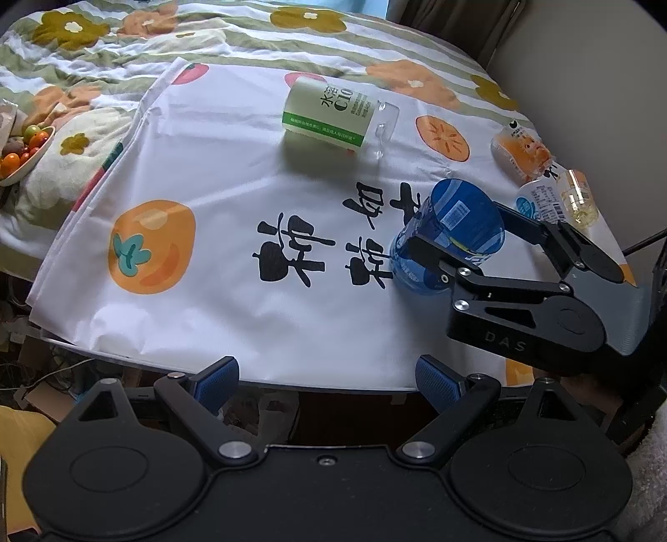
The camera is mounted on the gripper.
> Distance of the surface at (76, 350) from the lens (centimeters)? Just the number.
16.1
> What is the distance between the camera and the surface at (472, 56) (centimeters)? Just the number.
108.3
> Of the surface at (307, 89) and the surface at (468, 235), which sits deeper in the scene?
surface at (307, 89)
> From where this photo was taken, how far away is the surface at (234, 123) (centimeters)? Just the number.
29.3
